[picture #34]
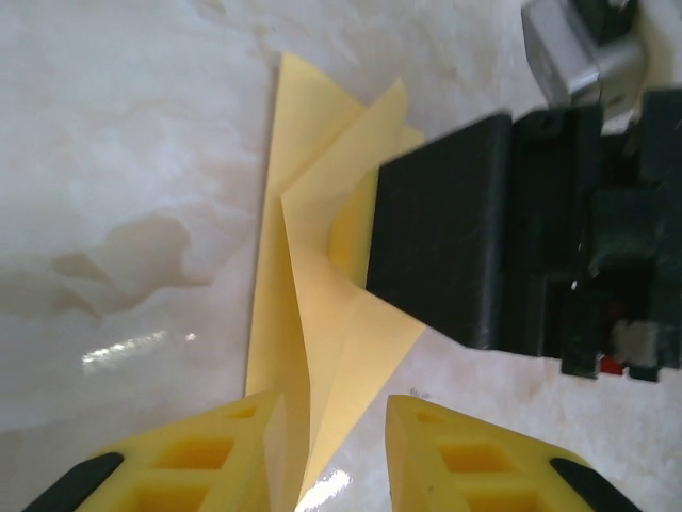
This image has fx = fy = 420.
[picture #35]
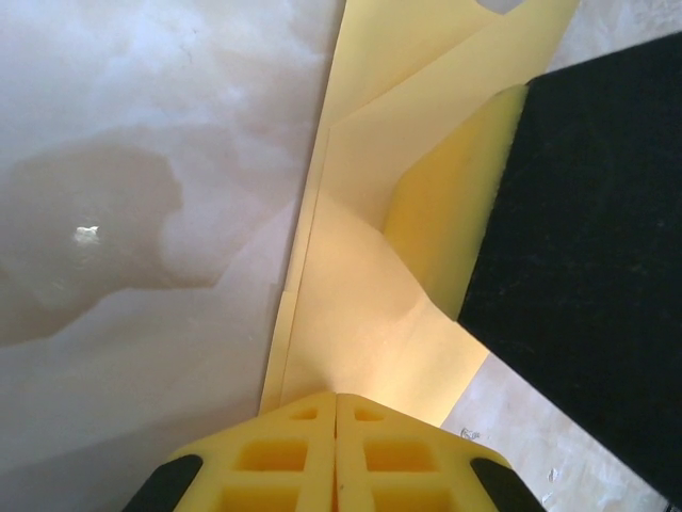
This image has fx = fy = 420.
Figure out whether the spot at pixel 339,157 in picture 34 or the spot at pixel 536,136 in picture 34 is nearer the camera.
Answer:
the spot at pixel 536,136 in picture 34
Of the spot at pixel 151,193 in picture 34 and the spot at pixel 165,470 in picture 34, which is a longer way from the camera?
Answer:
the spot at pixel 151,193 in picture 34
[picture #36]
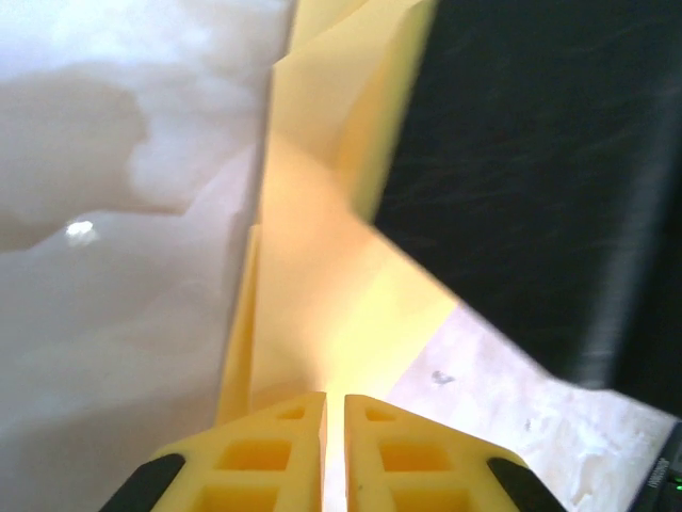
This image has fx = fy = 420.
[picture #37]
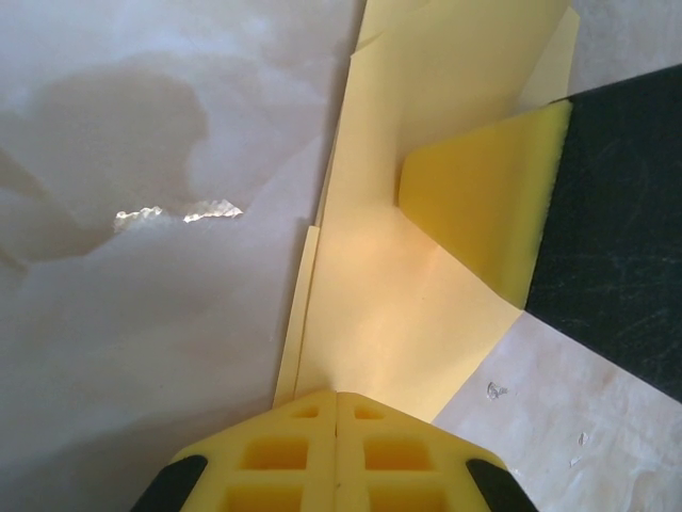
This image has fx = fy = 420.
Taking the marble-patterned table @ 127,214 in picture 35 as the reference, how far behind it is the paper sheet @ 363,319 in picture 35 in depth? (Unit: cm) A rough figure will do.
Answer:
around 4 centimetres
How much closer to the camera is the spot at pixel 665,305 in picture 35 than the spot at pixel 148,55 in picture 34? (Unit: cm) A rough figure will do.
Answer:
11 centimetres
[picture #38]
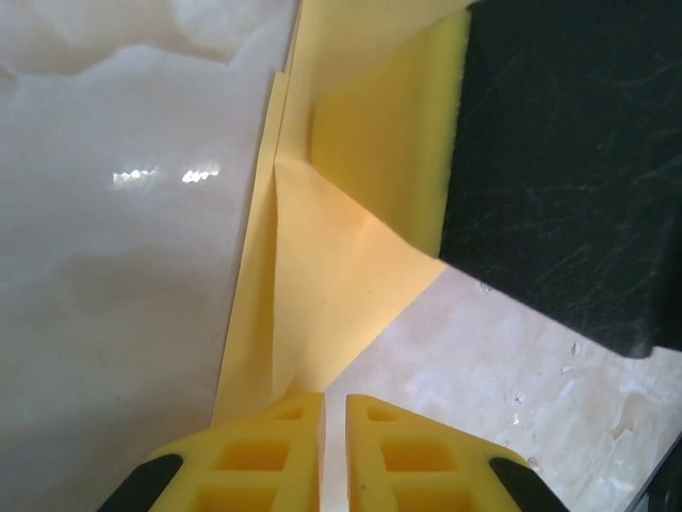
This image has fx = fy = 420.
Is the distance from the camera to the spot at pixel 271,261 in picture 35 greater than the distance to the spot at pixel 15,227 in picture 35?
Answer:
yes
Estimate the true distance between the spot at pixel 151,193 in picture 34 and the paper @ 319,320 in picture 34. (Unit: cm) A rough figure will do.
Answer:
around 8 centimetres
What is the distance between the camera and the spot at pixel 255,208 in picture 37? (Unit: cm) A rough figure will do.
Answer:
around 8 centimetres
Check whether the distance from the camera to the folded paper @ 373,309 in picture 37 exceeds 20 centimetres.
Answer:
no
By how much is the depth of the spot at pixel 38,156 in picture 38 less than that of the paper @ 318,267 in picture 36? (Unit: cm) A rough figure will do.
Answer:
4 centimetres
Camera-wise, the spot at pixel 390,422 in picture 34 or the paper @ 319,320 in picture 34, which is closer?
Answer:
the spot at pixel 390,422 in picture 34
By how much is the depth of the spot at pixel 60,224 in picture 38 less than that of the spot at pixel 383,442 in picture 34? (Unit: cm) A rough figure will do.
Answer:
10 centimetres
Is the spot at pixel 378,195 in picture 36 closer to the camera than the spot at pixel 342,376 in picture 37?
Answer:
yes
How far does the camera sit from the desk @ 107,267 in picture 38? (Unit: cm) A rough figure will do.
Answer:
around 7 centimetres
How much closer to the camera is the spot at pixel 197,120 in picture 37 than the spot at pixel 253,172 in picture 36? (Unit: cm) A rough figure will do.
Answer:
2 centimetres
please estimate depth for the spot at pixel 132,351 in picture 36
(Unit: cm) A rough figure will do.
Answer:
around 8 centimetres
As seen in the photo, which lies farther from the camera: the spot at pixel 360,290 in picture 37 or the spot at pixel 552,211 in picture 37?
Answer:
the spot at pixel 360,290 in picture 37
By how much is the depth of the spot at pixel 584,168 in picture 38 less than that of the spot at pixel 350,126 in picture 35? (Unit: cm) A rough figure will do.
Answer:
5 centimetres
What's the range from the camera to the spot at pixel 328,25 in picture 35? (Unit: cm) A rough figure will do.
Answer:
around 9 centimetres
